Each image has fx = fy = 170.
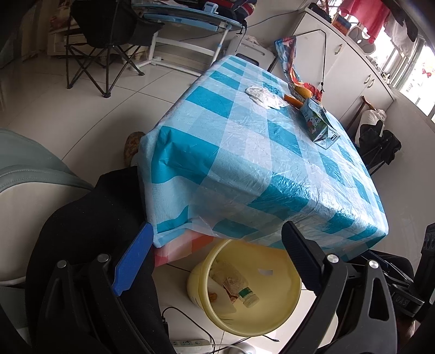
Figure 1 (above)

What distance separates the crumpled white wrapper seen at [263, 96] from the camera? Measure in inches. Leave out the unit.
10.1
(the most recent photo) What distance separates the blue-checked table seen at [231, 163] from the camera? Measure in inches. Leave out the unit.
5.6
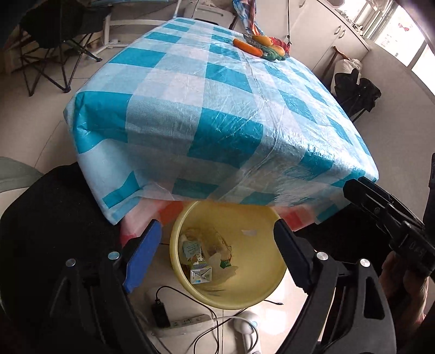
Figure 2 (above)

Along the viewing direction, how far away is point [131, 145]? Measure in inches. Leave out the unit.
5.1
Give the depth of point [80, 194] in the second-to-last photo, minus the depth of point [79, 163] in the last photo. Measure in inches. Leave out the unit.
5.2
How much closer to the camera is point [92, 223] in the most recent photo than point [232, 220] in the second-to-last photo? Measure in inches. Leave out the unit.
2.7
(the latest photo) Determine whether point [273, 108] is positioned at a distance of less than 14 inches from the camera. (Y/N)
Y
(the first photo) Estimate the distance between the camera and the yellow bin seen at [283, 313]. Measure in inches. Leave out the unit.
9.2
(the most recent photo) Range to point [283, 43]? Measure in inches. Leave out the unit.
35.1
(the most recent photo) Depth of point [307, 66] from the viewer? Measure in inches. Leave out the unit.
42.1
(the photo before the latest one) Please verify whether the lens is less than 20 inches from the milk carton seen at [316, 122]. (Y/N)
Y
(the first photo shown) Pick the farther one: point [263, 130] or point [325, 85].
point [325, 85]
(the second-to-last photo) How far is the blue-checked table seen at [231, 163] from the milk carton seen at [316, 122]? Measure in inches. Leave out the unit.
8.4
